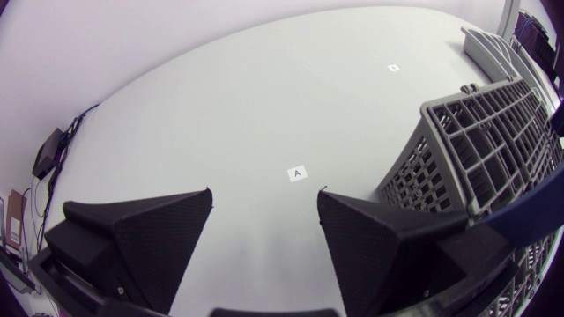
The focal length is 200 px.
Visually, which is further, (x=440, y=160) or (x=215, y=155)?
(x=215, y=155)

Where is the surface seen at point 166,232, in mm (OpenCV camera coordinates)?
(-39, 32, 60)

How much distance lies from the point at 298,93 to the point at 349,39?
17.9cm

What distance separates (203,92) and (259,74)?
0.097 metres

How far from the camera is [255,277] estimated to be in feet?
0.506

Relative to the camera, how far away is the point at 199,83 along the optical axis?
1.064 ft

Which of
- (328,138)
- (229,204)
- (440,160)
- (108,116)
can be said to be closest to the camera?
(440,160)

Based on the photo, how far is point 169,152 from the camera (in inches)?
9.96

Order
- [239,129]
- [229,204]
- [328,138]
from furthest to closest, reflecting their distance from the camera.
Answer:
1. [239,129]
2. [328,138]
3. [229,204]

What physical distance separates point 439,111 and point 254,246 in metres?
0.182

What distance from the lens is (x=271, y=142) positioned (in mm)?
230

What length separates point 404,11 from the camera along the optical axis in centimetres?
38.4

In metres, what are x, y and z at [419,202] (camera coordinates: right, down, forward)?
(0.093, 0.038, 0.099)

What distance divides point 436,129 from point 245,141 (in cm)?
19.9

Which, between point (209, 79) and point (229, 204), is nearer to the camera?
point (229, 204)

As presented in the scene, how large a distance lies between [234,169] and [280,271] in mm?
120

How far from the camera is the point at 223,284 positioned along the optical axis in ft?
0.503

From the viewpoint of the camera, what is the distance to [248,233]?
0.179 m

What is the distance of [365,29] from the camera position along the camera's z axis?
33.5 cm

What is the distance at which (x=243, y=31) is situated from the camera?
40.5cm

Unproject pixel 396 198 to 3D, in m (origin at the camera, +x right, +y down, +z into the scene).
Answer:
(0.098, 0.044, 0.135)

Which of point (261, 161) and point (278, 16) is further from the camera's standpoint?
point (278, 16)
